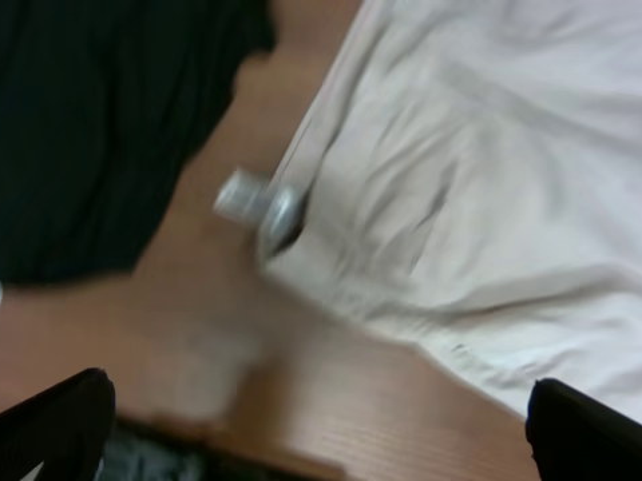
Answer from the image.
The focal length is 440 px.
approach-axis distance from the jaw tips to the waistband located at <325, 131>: 31.3cm
